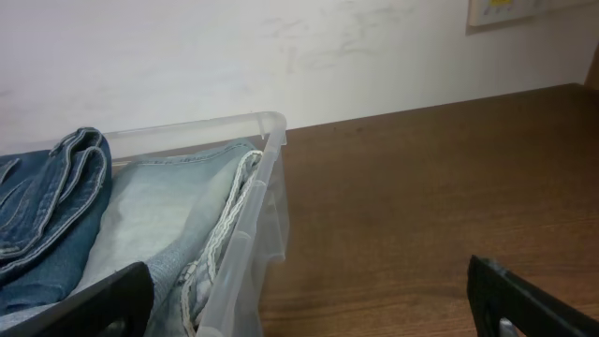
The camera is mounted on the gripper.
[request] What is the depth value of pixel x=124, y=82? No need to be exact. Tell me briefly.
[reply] The depth at pixel x=124, y=82 is 57 cm.
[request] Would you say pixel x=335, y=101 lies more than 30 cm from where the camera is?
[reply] yes
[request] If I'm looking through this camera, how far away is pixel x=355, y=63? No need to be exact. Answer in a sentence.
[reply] Seen from the camera, pixel x=355, y=63 lies at a depth of 57 cm.
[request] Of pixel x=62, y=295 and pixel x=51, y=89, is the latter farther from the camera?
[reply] yes
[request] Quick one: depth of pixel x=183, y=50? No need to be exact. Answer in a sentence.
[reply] From the viewpoint of this photo, pixel x=183, y=50 is 55 cm away.
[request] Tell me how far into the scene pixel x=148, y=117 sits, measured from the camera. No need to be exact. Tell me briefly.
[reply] Pixel x=148, y=117 appears at a camera distance of 61 cm.
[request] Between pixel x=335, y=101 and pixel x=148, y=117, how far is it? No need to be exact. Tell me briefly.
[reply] Going straight from pixel x=148, y=117 to pixel x=335, y=101 covers 38 cm.
